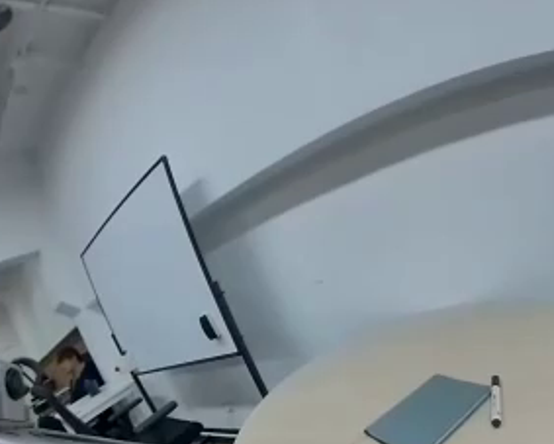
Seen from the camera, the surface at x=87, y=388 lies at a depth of 237.0 cm.
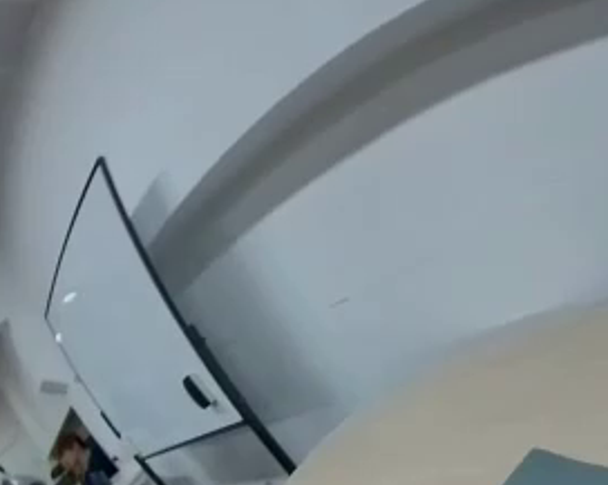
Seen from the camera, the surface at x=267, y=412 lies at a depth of 147.6 cm.
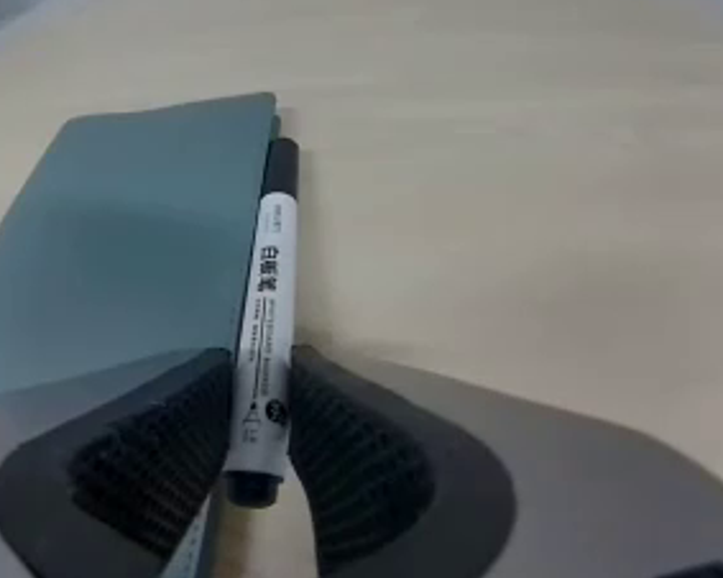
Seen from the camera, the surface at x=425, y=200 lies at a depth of 17.6 cm.
